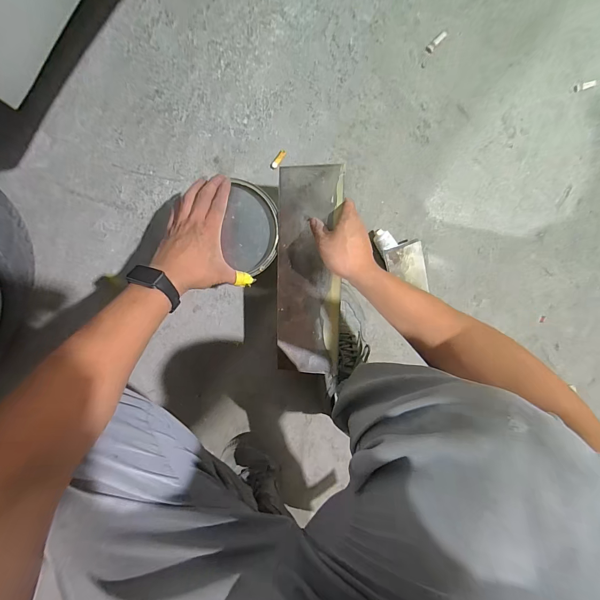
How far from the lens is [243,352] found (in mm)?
589

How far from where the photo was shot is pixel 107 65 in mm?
512

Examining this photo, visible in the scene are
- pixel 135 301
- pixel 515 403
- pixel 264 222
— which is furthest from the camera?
pixel 264 222

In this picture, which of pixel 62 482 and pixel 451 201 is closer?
pixel 62 482

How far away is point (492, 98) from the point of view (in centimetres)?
56.4

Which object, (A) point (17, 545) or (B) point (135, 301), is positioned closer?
(A) point (17, 545)

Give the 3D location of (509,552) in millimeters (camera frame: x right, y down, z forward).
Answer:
(100, 120, 146)

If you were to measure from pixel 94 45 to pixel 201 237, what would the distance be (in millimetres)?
414

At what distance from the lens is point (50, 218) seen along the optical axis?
0.529 meters

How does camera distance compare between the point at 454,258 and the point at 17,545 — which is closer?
the point at 17,545

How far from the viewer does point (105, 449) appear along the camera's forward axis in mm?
313

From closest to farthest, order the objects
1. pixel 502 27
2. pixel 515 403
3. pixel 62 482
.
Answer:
pixel 515 403
pixel 62 482
pixel 502 27

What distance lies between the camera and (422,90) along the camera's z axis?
0.553 metres

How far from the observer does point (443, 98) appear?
0.555m

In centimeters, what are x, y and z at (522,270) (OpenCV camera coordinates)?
(44.6, -5.9, 61.5)

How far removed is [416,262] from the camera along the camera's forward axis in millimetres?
582

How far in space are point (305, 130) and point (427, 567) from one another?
59.2cm

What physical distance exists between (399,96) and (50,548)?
0.778 metres

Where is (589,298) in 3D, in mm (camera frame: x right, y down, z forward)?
(592, -3, 629)

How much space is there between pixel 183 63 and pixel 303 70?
0.674 feet

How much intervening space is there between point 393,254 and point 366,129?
0.757ft

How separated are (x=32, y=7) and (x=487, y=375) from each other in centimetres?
56.7

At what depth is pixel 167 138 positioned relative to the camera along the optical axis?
1.757 feet
